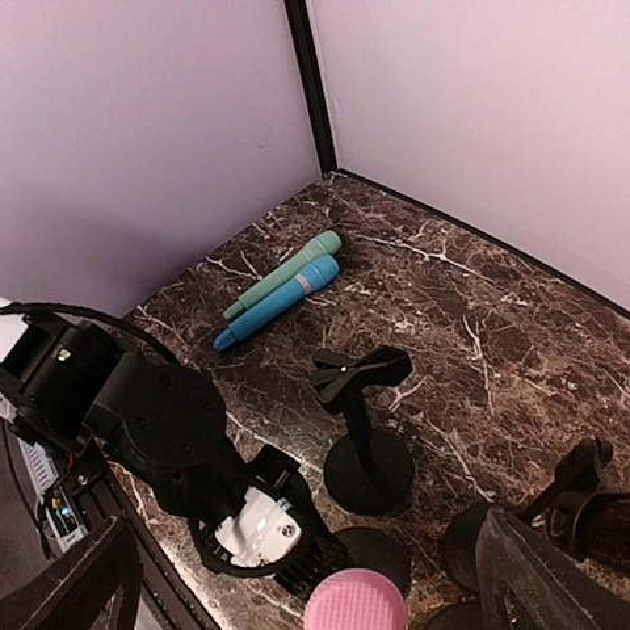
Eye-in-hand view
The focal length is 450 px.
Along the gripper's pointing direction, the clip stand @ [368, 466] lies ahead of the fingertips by 0.316 meters.
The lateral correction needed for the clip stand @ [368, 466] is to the right.
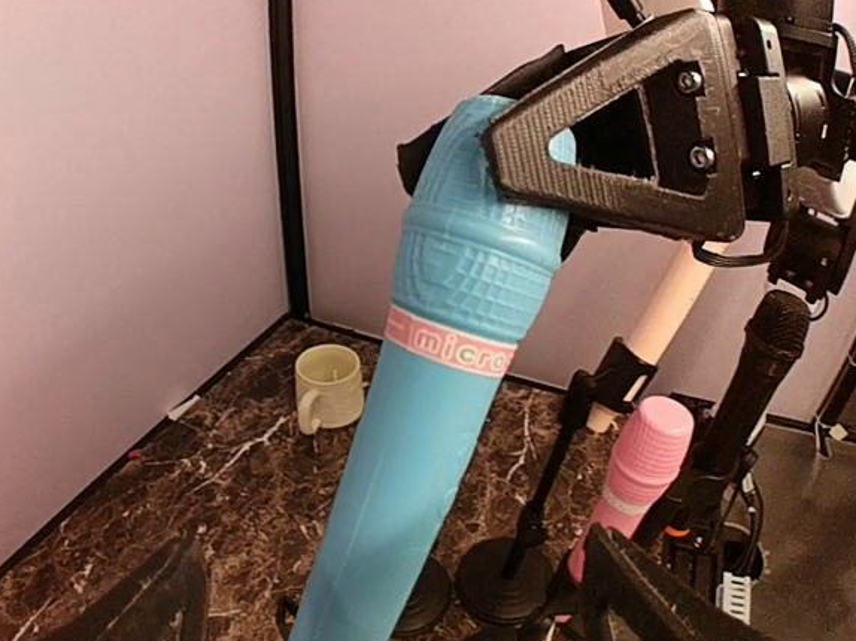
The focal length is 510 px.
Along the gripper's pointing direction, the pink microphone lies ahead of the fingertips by 0.135 meters.
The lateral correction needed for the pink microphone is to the right.
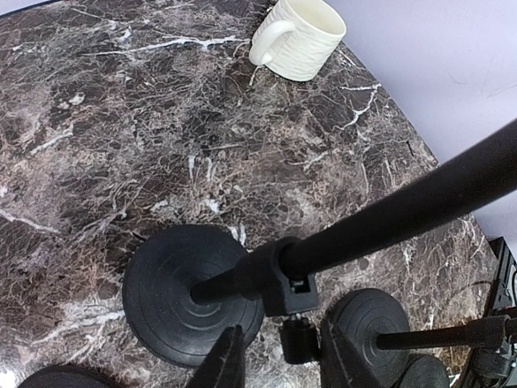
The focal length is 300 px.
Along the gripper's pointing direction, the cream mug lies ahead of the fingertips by 0.294 meters.
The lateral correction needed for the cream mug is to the right.
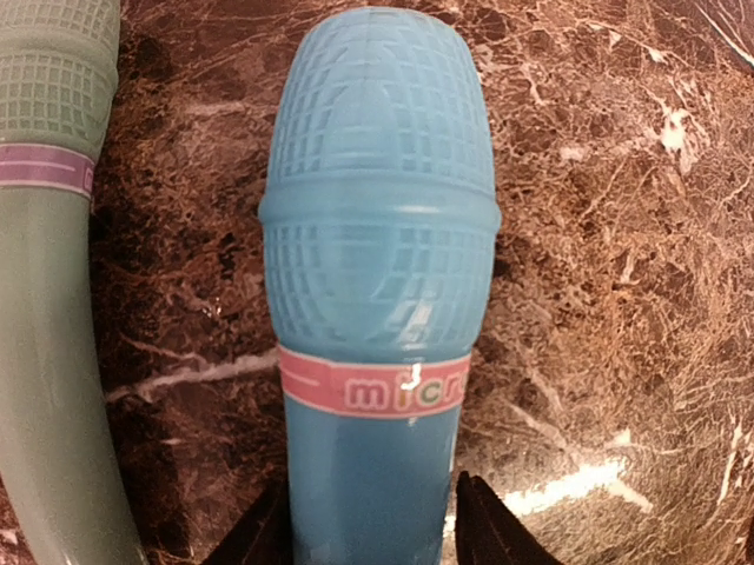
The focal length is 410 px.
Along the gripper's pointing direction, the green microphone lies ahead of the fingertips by 0.013 meters.
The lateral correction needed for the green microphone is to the left.
